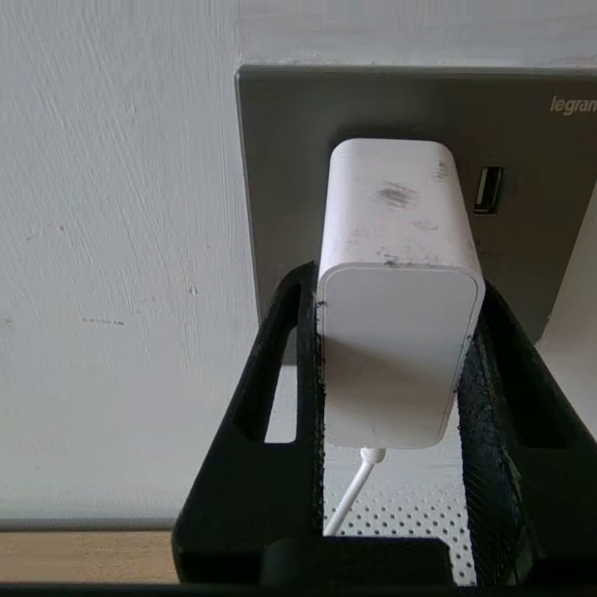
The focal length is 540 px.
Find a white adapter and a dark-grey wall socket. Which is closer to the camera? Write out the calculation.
White adapter: at (398, 274), depth ≈ 9.1 cm
Dark-grey wall socket: at (553, 182), depth ≈ 13.0 cm
Comparison: 9.1 < 13.0
Closer: white adapter
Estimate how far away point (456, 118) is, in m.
0.120
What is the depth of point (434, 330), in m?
0.099
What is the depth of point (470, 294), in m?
0.094
